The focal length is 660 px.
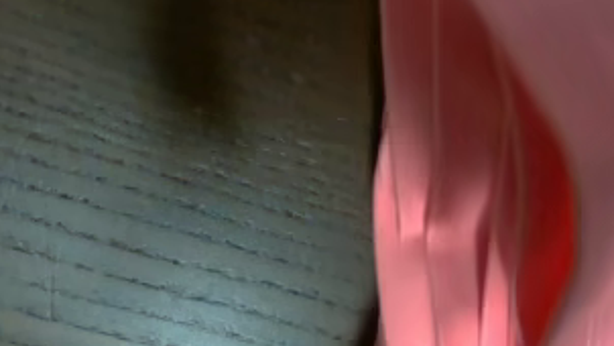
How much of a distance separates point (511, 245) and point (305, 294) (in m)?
0.05

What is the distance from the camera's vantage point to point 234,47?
0.14 metres

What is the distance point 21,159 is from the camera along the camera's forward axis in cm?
13.8

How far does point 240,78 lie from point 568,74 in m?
0.07

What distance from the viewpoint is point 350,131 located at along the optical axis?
144mm

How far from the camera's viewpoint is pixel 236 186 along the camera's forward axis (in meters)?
0.14

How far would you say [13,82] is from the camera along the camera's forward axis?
134 mm

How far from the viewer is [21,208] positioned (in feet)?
0.46

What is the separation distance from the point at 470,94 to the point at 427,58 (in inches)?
0.49

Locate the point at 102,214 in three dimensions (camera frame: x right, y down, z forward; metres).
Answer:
(-0.044, 0.009, 0.143)

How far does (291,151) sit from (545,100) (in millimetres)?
55

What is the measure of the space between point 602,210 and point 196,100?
0.09 metres

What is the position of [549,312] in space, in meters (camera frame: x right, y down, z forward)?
(0.056, 0.032, 0.147)

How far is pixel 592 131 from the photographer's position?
0.462 feet

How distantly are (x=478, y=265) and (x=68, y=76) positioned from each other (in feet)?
0.32

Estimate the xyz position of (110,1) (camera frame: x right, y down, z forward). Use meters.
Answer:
(-0.038, -0.033, 0.132)

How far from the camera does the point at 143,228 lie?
0.474 feet

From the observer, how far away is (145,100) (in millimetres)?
137
